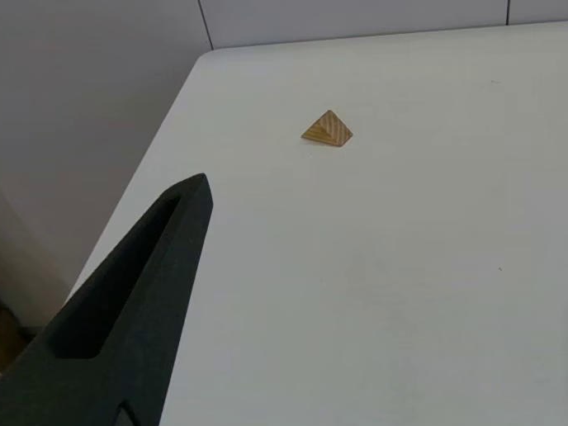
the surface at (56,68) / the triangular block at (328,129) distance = 47.6 cm
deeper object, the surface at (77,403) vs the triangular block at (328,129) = the triangular block at (328,129)
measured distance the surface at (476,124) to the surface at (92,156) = 63.6 cm
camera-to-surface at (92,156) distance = 91.4 cm
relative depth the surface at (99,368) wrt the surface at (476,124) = -43.3 cm
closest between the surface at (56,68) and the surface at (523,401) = the surface at (523,401)
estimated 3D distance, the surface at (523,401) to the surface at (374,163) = 26.0 cm
